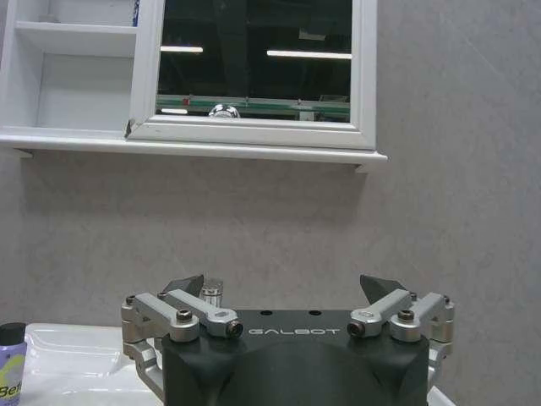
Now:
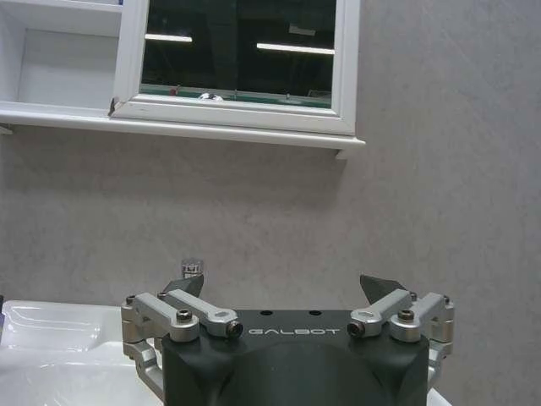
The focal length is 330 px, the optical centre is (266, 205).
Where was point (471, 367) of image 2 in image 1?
[506, 389]
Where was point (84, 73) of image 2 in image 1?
[99, 94]
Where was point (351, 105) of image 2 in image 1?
[370, 118]
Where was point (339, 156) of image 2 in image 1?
[358, 169]
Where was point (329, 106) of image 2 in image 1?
[346, 117]
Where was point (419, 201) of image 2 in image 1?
[444, 214]
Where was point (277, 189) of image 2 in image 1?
[296, 205]
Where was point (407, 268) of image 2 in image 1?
[433, 284]
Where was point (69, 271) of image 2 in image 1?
[89, 292]
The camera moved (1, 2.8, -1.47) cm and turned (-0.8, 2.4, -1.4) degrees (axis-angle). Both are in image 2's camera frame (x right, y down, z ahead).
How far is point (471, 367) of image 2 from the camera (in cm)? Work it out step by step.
In image 1: (506, 389)
Lens distortion: small
With the camera's turn undone = (506, 389) rotated by (0.8, -2.4, 1.4) degrees = (479, 383)
Disparity in y = 383 - 367 = 16 px
Pixels from centre = 383 - 205 = 178 px
Depth = (focal length · move down - pixels from centre · move ahead) / disparity = (330 · 2.8 - 178 · (-1.47)) / 16 = (924 - (-261.66)) / 16 = 1185.66 / 16 = 74.1 cm
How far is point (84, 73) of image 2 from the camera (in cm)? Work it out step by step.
In image 1: (99, 94)
Lens distortion: small
With the camera's turn undone = (99, 94) rotated by (0.8, -2.4, 1.4) degrees = (83, 82)
Disparity in y = 82 - 73 = 9 px, too small to triangulate
Estimated depth ≈ 74.8 cm
